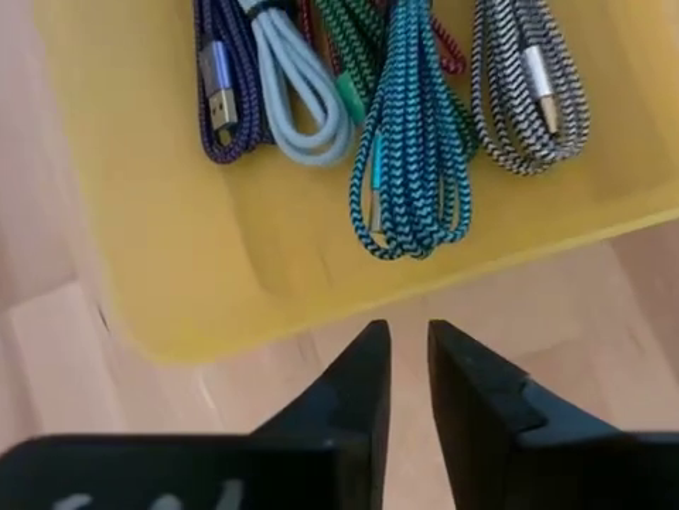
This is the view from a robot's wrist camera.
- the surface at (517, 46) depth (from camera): 142 mm
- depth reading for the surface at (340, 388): 70 mm
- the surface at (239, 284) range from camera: 183 mm
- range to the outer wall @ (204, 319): 186 mm
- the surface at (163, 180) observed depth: 192 mm
